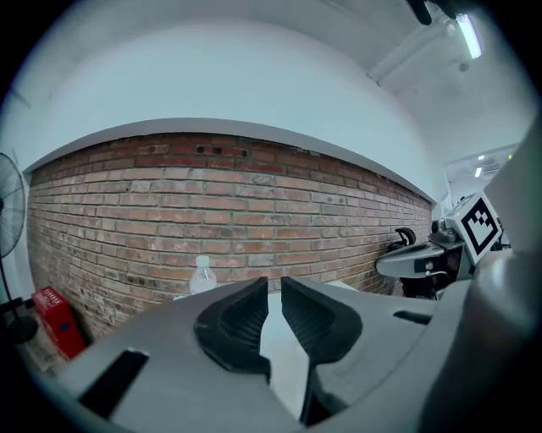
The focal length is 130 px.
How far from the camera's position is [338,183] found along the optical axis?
2.209ft

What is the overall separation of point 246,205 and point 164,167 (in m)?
0.399

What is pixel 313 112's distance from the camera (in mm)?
484

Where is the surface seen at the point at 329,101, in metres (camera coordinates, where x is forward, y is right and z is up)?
(0.521, 0.306, 0.616)

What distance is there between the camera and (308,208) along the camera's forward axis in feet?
1.991

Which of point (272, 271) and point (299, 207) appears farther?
point (299, 207)

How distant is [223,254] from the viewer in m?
0.487

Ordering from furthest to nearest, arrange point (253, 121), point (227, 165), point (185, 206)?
point (227, 165) → point (185, 206) → point (253, 121)

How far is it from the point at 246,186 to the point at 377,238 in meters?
0.931

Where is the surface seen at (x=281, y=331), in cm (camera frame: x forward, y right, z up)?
(30.4, 2.7, -34.5)

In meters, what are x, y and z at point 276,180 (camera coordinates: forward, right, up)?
(0.570, 0.019, 0.160)

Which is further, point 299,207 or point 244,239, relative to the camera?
point 299,207

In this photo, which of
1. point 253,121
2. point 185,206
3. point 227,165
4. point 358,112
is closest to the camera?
point 253,121

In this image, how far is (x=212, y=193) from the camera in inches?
19.28

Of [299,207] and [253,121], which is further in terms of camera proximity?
[299,207]

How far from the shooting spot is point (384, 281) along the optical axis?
772mm

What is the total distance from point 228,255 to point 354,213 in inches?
28.61

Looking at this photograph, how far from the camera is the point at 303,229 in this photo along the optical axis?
0.591 m

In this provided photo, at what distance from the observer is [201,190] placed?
1.570 feet

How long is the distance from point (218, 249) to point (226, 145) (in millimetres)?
453

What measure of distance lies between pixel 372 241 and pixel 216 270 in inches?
37.27

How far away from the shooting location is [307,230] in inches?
23.52

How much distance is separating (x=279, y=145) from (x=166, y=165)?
0.527 m
